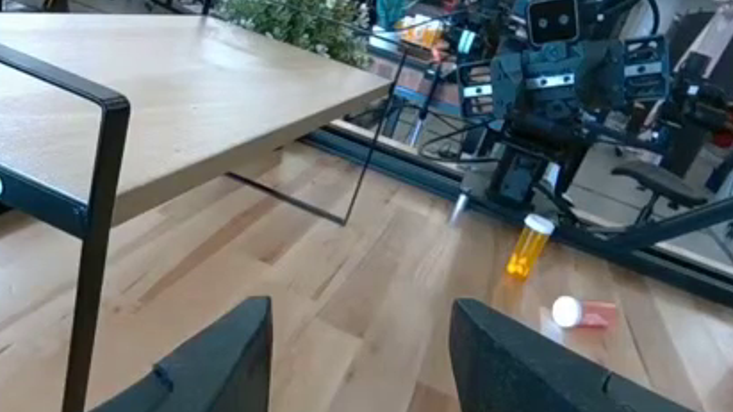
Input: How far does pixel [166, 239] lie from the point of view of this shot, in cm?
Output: 45.3 centimetres
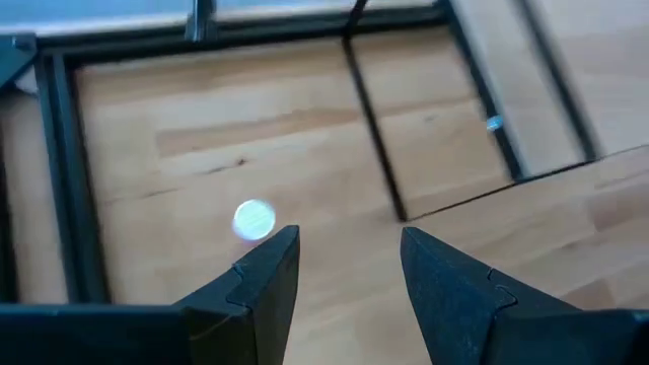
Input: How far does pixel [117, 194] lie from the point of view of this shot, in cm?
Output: 26.4 centimetres
